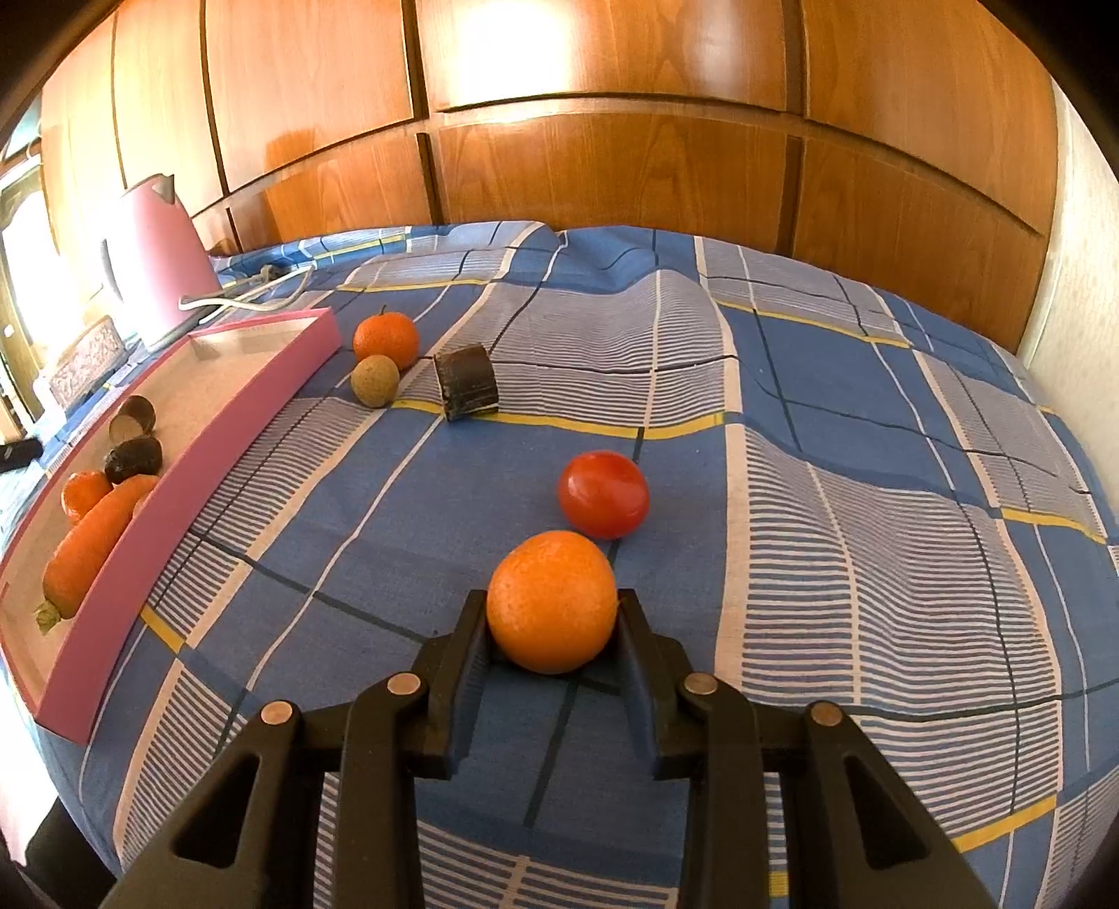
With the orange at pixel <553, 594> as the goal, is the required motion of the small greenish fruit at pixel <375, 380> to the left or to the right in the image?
Right
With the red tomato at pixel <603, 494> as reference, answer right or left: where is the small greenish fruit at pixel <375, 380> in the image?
Left
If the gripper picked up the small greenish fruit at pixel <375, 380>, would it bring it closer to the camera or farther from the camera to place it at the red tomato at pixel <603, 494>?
Closer
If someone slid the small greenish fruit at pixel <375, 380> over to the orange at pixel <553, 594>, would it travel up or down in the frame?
Down
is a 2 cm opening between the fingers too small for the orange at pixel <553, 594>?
Yes
